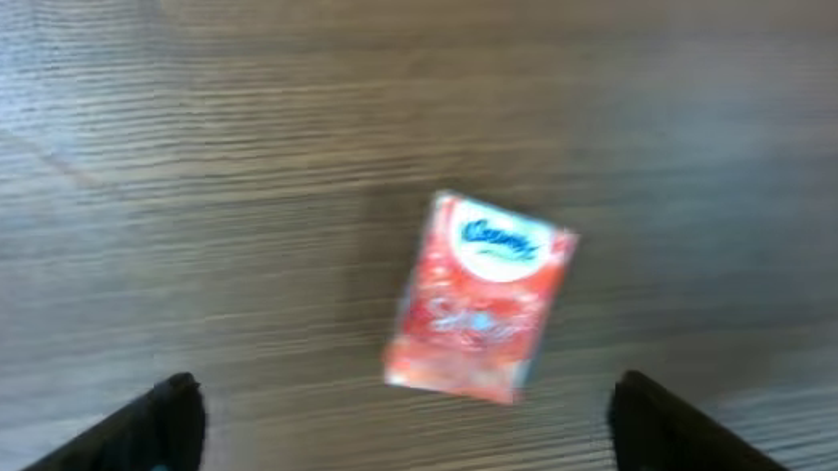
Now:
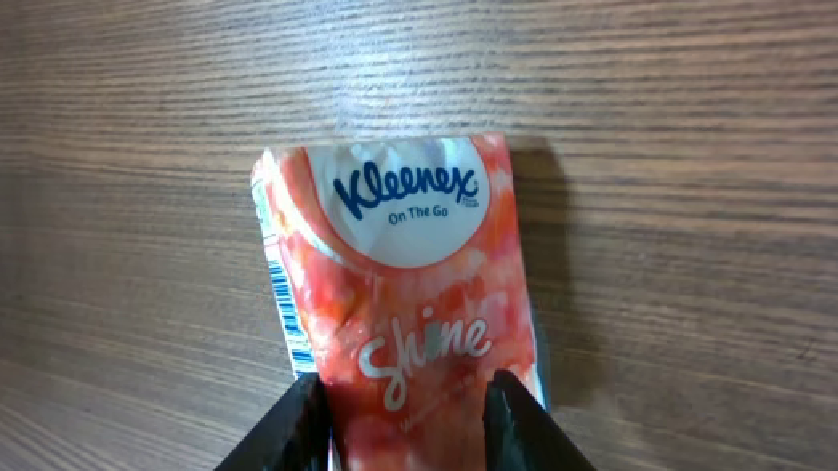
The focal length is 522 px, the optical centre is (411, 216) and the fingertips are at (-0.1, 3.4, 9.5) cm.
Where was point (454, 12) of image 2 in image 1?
[145, 68]
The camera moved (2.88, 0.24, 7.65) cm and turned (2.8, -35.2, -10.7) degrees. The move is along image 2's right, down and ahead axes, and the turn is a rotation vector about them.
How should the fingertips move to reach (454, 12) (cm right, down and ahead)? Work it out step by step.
In image 1: (145, 68)
Lens distortion: small
Without the rotation = (145, 68) rotated by (-2.8, 35.2, 10.7) degrees = (512, 94)
Disparity in y = 94 − 12 = 82 px
Pixels from centre = 94 − 216 = -122 px
Depth = (focal length × move down − pixels from centre × move ahead) / disparity = (522 × 0.24 − (-122) × 7.65) / 82 = (125.28 − (-933.3)) / 82 = 1058.58 / 82 = 12.9 cm
Right of the camera = (x − centre x) × depth / focal length = (454 − 411) × 12.9 / 522 = 1.1 cm
Down from the camera = (y − centre y) × depth / focal length = (12 − 216) × 12.9 / 522 = -5.0 cm
Offset = (right, down, depth) − fingertips = (1.1, -5.0, 12.9) − (-0.1, 3.4, 9.5) = (1.2, -8.4, 3.4) cm
If I closed now, would that point be between the fingertips? no
